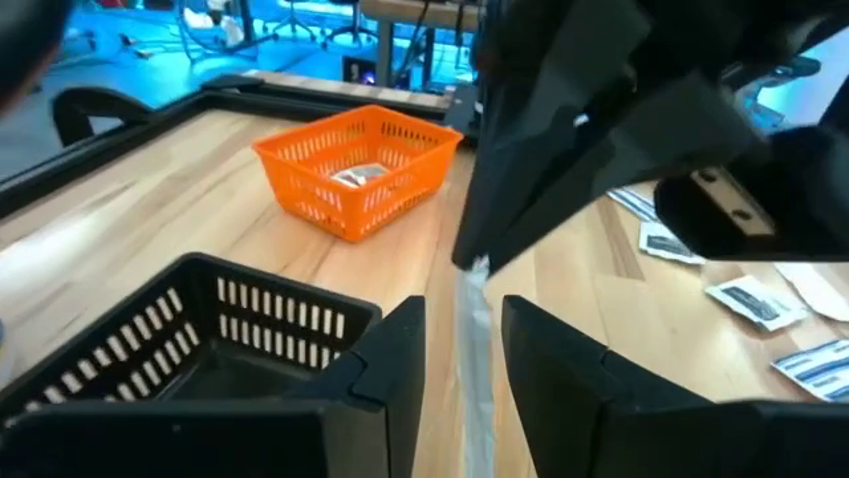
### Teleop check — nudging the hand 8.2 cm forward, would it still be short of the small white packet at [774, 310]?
Yes.

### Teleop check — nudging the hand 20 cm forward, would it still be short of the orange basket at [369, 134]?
Yes.

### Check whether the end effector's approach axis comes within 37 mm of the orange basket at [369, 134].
No.

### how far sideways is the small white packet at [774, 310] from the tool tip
10.0 in right.

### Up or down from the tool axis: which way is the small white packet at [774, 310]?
Down.

